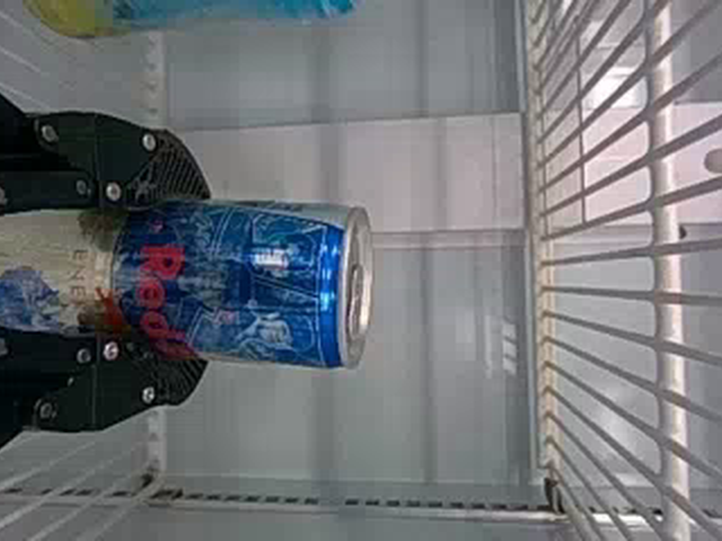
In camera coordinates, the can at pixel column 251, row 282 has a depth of 0.138 meters.
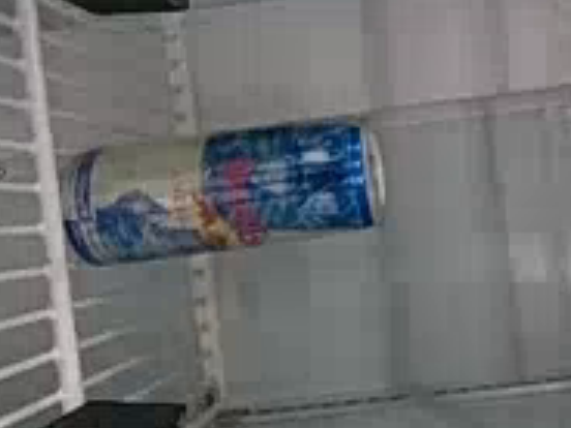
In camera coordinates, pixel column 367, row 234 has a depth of 0.455 meters.
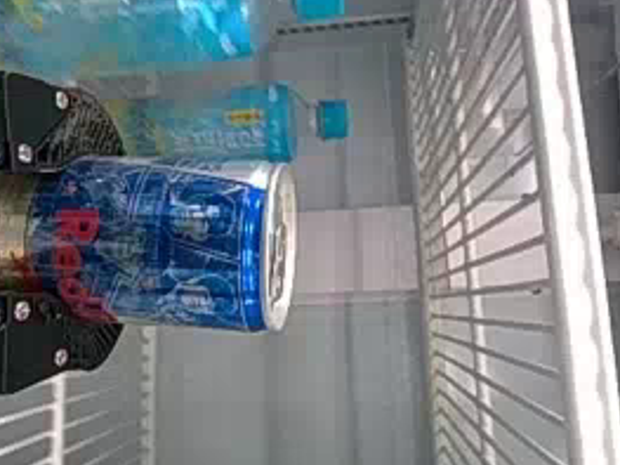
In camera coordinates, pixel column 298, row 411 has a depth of 0.505 meters.
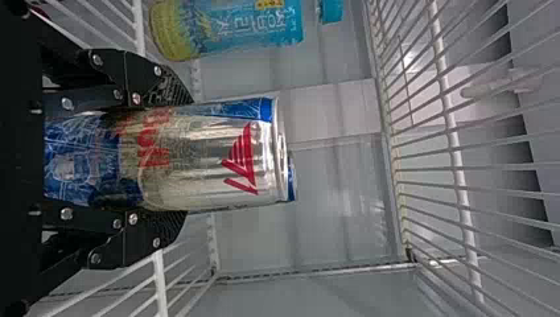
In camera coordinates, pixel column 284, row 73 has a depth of 0.458 meters.
